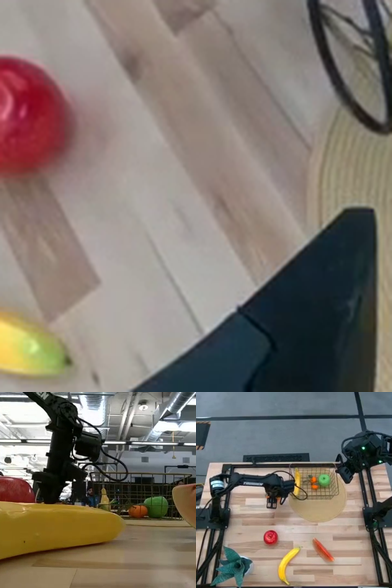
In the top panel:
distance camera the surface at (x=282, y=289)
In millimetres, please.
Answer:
The depth is 80 millimetres.
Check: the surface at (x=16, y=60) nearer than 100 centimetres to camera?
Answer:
Yes
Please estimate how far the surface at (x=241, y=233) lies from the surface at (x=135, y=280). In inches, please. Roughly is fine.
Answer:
They're about 3 inches apart.
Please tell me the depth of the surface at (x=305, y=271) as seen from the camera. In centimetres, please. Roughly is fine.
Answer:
Roughly 8 centimetres from the viewpoint.
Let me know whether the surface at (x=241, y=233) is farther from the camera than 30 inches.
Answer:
No
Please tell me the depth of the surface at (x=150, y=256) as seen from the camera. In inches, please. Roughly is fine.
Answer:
About 23 inches.
